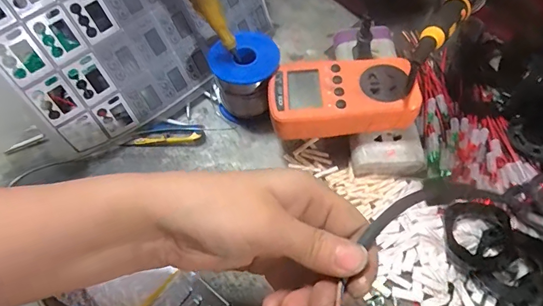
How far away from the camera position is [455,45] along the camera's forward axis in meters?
0.420

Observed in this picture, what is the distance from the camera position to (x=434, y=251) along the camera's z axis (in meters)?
0.311

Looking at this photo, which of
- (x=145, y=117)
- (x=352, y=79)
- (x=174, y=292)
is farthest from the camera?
(x=145, y=117)

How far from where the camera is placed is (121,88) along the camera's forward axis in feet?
1.142

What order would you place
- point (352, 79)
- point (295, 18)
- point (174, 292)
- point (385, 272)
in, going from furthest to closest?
point (295, 18) > point (352, 79) > point (385, 272) > point (174, 292)

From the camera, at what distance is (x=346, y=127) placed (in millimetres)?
334

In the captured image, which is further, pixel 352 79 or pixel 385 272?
pixel 352 79

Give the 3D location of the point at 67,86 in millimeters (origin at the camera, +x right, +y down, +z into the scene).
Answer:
(-170, -56, 319)

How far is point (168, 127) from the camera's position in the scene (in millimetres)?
382

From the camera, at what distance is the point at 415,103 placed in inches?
12.59

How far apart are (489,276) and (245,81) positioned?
25.2cm

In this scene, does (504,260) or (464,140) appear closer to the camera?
(504,260)

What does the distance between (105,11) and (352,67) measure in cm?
22.1

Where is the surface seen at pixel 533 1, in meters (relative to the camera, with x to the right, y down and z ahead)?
(0.267, -0.155, 0.390)

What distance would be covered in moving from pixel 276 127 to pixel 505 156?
0.209 m

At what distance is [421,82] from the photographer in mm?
376

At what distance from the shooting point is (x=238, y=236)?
181 mm

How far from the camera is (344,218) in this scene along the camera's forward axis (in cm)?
20.9

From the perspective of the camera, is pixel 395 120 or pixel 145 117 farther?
pixel 145 117

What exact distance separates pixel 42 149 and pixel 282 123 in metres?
0.250

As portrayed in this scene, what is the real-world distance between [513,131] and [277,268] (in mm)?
272

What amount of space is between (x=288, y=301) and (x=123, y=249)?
0.093 m

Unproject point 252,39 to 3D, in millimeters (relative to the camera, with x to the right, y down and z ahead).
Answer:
(-19, -110, 371)
